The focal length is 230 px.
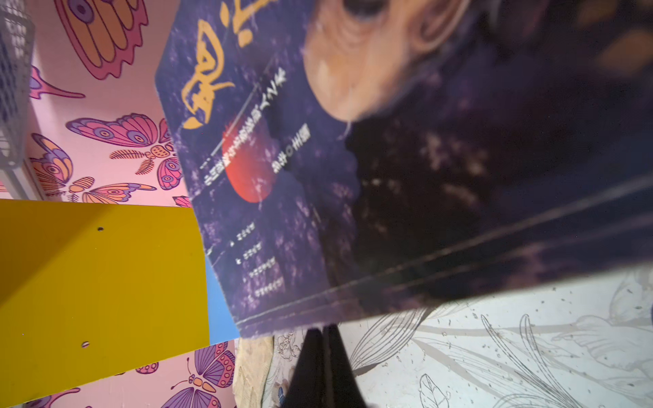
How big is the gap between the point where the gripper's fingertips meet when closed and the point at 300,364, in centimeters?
2.6

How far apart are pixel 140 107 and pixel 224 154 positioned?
1.144 feet

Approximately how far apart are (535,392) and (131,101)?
0.55 meters

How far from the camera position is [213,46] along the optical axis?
113mm

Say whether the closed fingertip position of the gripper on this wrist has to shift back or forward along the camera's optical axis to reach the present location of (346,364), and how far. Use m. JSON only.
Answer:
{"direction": "back", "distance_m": 0.026}

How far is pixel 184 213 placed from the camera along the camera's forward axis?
1.235 ft

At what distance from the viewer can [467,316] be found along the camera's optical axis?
0.21 m

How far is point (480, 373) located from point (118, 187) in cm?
69.1

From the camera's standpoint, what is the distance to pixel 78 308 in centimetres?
26.2

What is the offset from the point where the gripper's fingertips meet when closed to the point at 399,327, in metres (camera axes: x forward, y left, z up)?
(0.166, -0.090, -0.086)

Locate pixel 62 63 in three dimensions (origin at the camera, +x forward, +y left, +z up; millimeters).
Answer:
(280, 315, 155)

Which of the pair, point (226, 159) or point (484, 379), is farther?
point (484, 379)

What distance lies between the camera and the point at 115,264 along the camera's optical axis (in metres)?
0.30

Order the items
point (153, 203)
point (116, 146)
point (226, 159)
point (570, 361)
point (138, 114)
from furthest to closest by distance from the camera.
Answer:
1. point (153, 203)
2. point (116, 146)
3. point (138, 114)
4. point (570, 361)
5. point (226, 159)

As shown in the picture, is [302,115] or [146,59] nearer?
[302,115]

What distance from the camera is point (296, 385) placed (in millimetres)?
62

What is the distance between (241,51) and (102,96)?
14.52 inches

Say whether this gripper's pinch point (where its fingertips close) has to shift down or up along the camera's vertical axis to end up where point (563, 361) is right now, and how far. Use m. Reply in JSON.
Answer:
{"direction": "down", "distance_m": 0.058}

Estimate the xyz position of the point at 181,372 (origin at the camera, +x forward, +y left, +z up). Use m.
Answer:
(0.583, 0.355, -0.415)

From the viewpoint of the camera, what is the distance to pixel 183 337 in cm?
30.6

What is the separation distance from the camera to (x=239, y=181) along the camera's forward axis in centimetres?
11.3

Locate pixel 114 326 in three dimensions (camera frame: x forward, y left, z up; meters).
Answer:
(0.272, 0.245, -0.143)

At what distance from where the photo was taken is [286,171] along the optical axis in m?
0.09

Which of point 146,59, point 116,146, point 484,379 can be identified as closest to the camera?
point 484,379

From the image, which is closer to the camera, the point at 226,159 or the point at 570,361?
the point at 226,159

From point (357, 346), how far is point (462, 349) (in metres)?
0.13

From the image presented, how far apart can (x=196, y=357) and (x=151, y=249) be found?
17.54 inches
